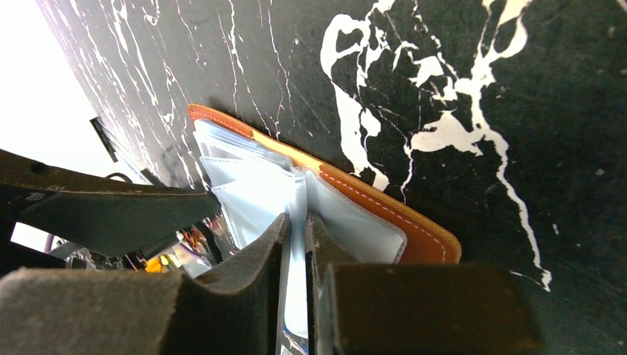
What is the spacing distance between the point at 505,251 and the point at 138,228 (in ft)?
0.557

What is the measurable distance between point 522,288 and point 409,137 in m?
0.062

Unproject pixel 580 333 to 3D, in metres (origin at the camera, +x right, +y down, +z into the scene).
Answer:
(0.068, 0.039, 0.081)

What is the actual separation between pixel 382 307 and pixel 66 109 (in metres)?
0.700

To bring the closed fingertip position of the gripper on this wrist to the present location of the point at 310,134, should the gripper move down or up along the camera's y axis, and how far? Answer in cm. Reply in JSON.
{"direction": "up", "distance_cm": 3.5}

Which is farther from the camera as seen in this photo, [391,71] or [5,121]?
[5,121]

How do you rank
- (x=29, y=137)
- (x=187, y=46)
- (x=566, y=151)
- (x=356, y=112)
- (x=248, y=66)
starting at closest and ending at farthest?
1. (x=566, y=151)
2. (x=356, y=112)
3. (x=248, y=66)
4. (x=187, y=46)
5. (x=29, y=137)

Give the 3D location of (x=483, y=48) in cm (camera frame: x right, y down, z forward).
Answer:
(3.5, -2.7, 6.5)

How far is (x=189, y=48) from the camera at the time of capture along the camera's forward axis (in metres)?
0.161

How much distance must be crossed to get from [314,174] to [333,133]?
0.89 inches

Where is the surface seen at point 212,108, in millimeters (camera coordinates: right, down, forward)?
(-56, -40, 176)

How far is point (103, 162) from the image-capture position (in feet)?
2.078

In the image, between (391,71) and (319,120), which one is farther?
(319,120)

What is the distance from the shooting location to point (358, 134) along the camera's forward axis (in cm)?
10.4

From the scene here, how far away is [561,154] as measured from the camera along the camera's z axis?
6.4cm

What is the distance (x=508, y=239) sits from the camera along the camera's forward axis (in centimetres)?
8.3

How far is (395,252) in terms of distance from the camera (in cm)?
11.4

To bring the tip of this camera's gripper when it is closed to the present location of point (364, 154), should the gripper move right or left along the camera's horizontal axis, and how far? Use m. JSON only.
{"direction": "right", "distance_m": 0.025}

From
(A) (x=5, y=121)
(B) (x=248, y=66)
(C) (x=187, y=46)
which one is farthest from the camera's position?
(A) (x=5, y=121)

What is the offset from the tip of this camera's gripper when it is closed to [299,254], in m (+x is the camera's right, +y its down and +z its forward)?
(0.001, 0.019, 0.010)

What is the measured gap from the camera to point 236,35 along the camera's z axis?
0.414 ft

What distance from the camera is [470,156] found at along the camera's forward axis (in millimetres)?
79

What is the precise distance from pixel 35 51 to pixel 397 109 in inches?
24.75

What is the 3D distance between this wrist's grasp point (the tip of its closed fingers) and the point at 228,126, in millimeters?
61

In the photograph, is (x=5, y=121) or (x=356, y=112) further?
(x=5, y=121)

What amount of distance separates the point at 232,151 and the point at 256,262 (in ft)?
0.276

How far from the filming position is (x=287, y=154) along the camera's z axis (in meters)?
0.138
